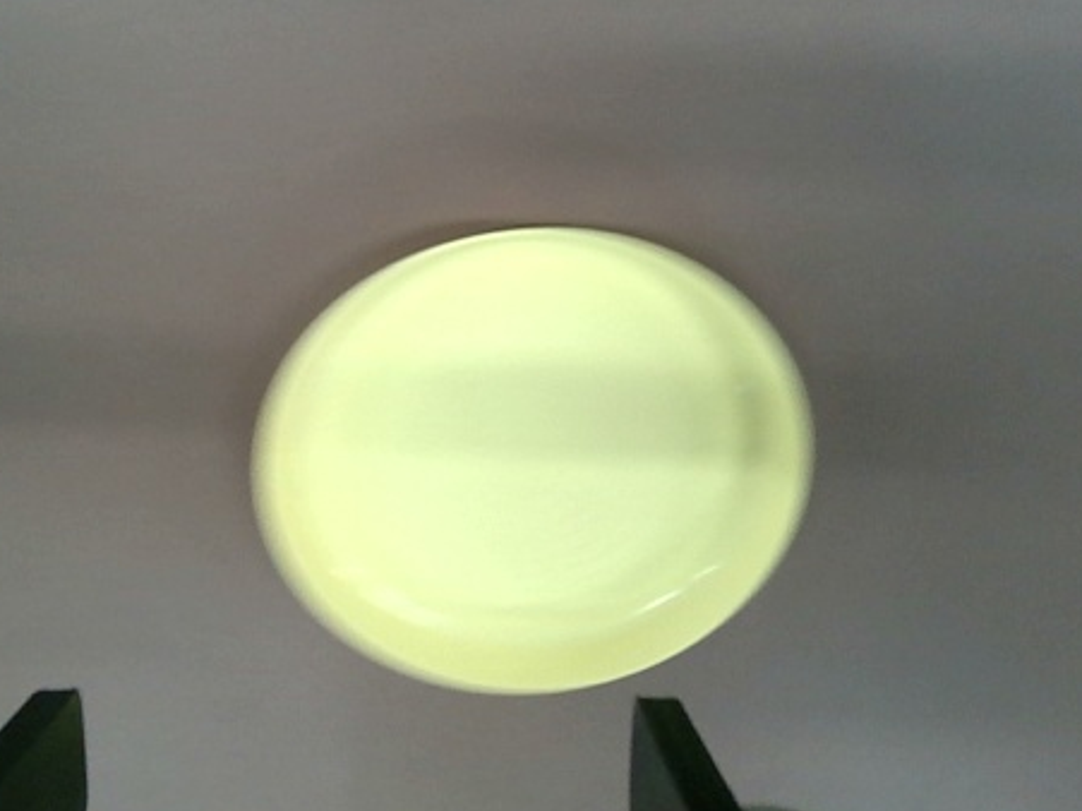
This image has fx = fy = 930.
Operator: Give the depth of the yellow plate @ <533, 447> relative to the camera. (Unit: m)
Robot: Depth: 0.322 metres.
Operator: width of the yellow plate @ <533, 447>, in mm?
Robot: Just about 187 millimetres.
